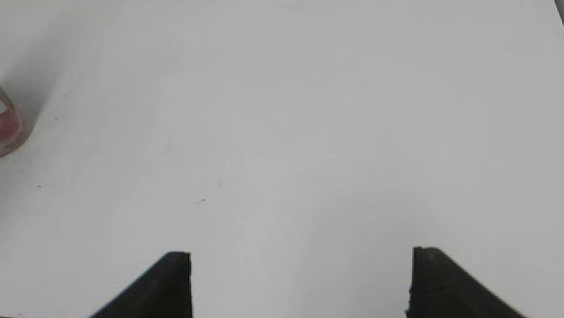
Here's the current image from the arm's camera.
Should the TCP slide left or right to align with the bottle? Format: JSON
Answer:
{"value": "left"}
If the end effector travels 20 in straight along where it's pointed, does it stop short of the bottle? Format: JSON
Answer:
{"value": false}
